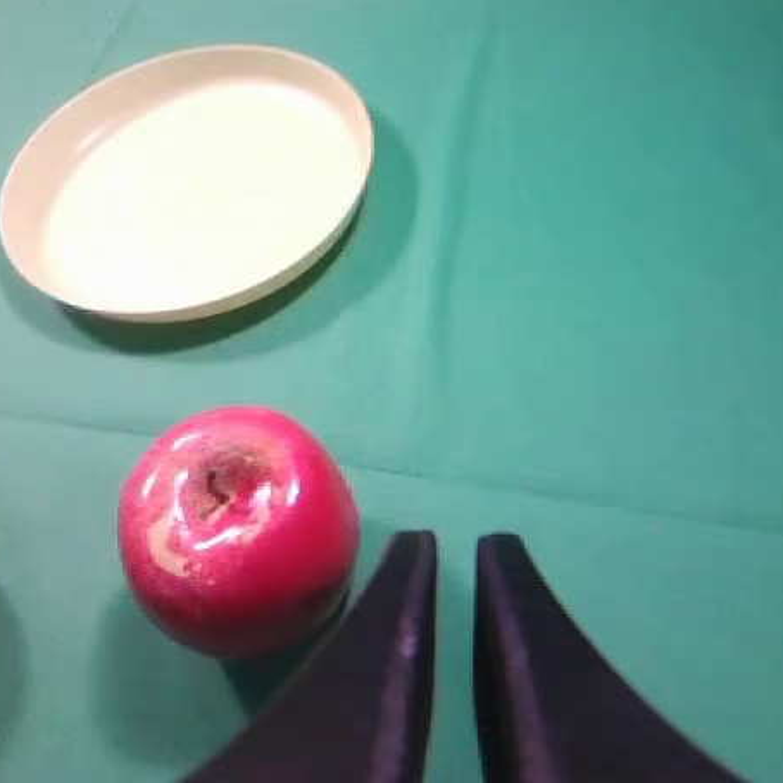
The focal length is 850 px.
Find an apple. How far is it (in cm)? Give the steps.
Position in the image: (238, 528)
Endpoints: (200, 413), (278, 647)
Size in the image = sqrt((278 - 200)^2 + (647 - 413)^2) = 247 px
Actual size: about 7.9 cm
Depth = focal length * actual size / size in the image = 850 * 7.9 / 247 = 27.2 cm
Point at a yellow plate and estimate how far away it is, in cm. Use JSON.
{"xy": [185, 180], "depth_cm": 44.4}
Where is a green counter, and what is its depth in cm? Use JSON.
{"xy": [726, 300], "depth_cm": 36.5}
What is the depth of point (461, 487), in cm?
33.0
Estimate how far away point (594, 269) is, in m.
0.38
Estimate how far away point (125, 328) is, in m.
0.40
